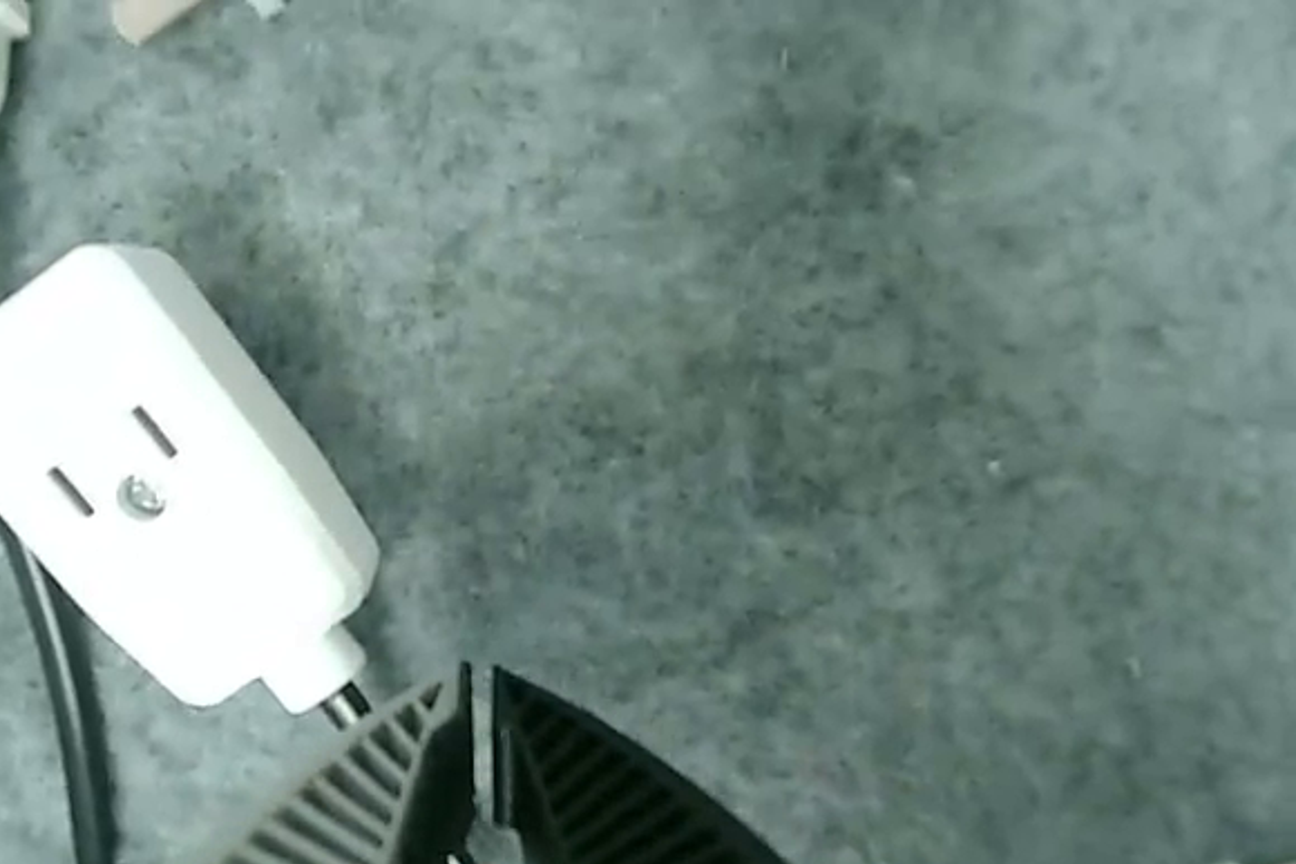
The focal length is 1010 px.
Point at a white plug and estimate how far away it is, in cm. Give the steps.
Position in the image: (101, 407)
Edges: (13, 297), (325, 697)
Apparent size = sqrt((325 - 13)^2 + (697 - 297)^2) = 507 px
Actual size: about 5.6 cm
Depth = focal length * actual size / apparent size = 1010 * 5.6 / 507 = 11.2 cm
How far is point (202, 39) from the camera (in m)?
0.132
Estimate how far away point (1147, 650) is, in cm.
12.8
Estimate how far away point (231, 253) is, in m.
0.134
